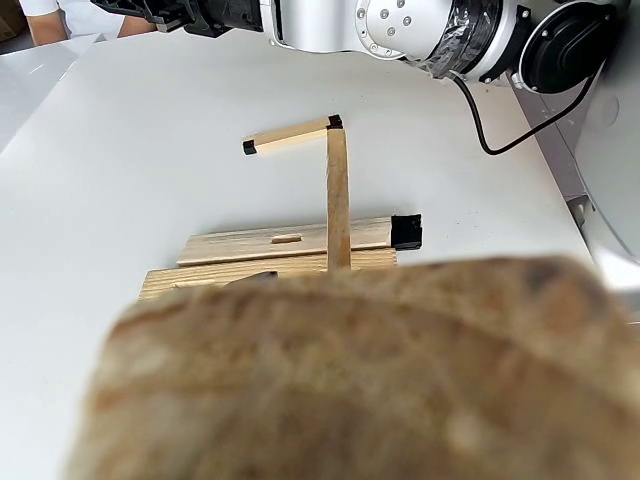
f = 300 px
- Estimate, in the real 3D scene, the distance from the point at 515,370 to the point at 491,219. Roughly is fine. Spell it out.
- one hundred ninety-five millimetres
- Which is nearer to us in this shot, the point at 189,457 or the point at 34,456?
- the point at 189,457
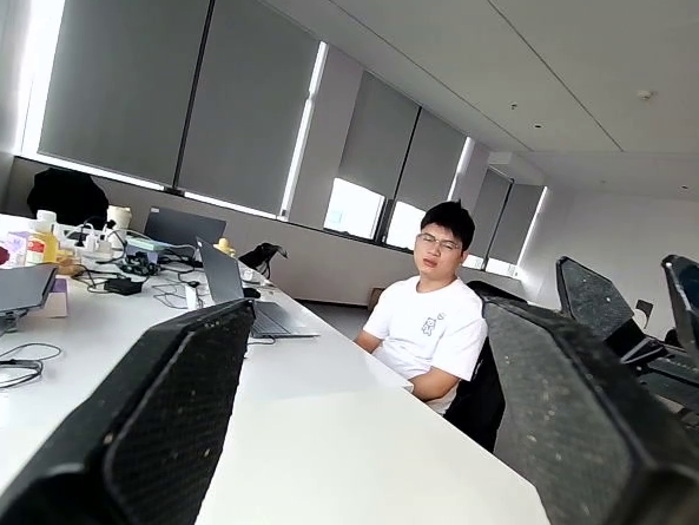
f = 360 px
- Estimate, in the real 3D scene, the distance from the point at 448,249 to the point at 70,280. Roughly is fine. Spell it out.
- one thousand one hundred sixty-seven millimetres
- Which is nearer to us in this shot, the point at 70,280 or the point at 191,358?
- the point at 191,358
